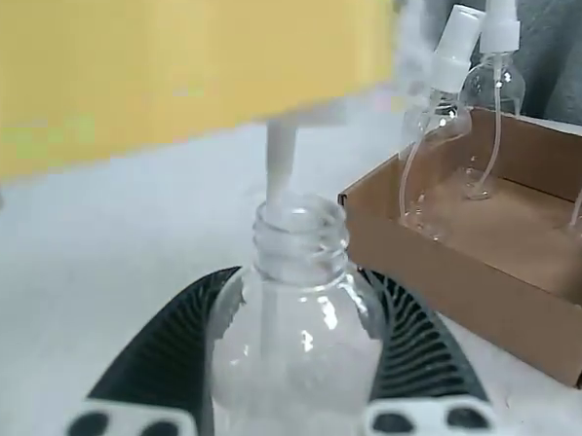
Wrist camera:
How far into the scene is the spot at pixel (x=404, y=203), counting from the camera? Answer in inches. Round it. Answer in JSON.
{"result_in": 14}

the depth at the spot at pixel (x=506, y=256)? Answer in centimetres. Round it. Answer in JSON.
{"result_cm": 32}

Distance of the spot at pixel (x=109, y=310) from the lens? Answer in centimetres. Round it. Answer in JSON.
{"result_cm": 30}

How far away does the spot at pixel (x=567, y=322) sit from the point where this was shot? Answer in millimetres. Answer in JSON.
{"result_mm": 215}

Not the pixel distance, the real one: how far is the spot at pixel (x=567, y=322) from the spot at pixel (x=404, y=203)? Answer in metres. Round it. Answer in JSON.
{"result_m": 0.16}

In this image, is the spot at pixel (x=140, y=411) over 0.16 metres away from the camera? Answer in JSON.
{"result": false}

